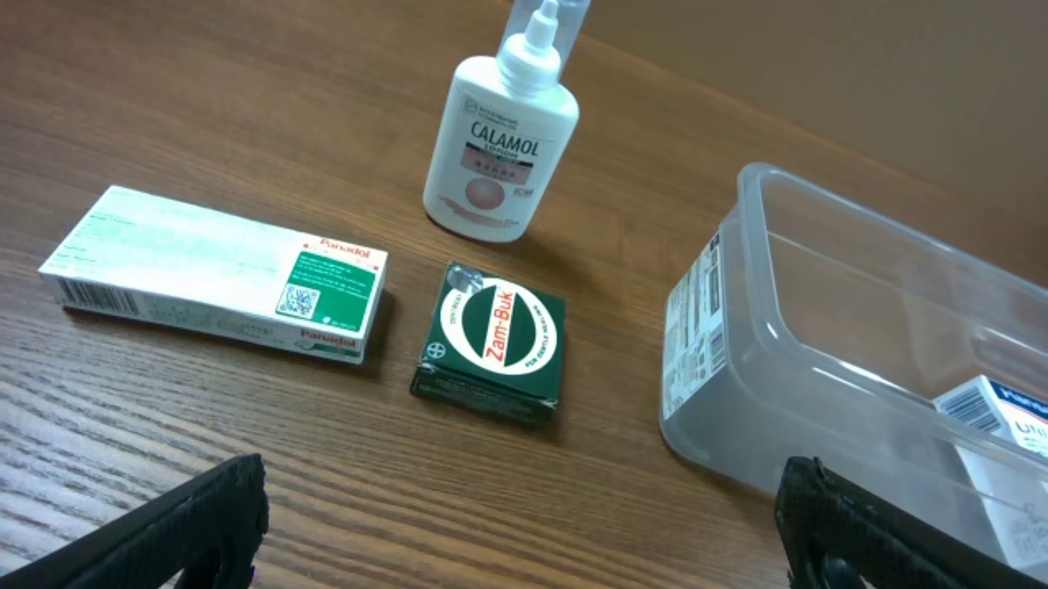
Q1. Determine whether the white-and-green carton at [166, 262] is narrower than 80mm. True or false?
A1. true

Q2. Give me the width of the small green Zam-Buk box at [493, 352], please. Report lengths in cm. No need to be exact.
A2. 6

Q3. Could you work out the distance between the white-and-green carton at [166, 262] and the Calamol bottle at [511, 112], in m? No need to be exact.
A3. 0.16

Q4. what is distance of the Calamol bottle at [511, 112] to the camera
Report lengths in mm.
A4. 243

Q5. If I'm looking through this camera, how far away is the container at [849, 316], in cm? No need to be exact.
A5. 32

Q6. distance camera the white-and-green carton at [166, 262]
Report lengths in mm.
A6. 208

